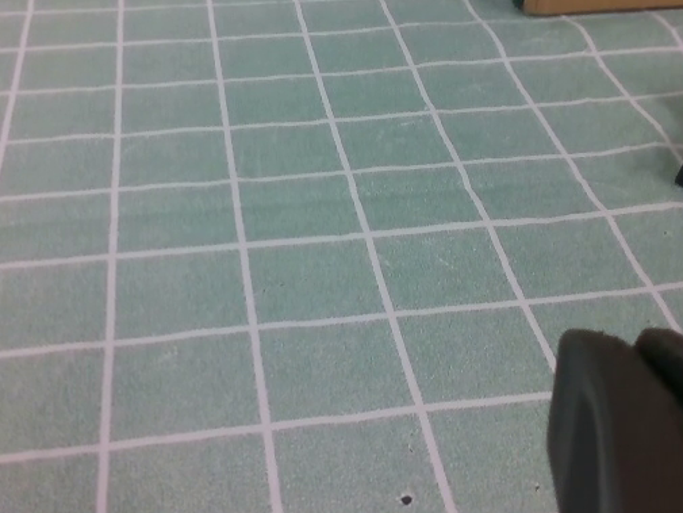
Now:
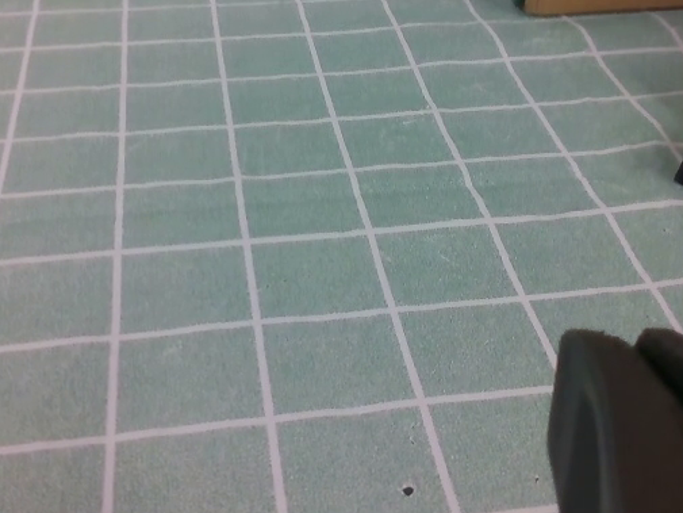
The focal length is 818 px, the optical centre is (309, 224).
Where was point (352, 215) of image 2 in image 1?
[349, 218]
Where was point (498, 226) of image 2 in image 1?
[497, 229]
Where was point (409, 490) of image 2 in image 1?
[407, 499]
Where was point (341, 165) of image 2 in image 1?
[339, 167]
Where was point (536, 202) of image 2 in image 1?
[535, 204]
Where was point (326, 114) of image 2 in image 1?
[324, 115]
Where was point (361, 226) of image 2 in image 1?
[359, 229]
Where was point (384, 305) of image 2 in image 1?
[382, 309]
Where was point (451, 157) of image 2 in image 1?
[449, 159]
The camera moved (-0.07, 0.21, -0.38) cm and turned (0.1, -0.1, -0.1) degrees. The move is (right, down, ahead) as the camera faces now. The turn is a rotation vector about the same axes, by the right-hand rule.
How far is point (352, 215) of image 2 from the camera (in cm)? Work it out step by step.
Match in image 1: (349, 218)
Lens distortion: small
Without the rotation = (349, 218) rotated by (-0.1, 0.1, 0.1) degrees = (350, 219)
Parallax in y = 219 - 215 = 4 px, too small to triangulate
Depth by eye ≈ 34.0 cm
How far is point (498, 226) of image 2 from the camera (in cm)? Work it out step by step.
Match in image 1: (497, 229)
Lens distortion: small
Without the rotation = (497, 229) rotated by (-0.1, 0.1, 0.1) degrees = (498, 231)
Parallax in y = 231 - 226 = 5 px, too small to triangulate
Depth by eye ≈ 33.6 cm
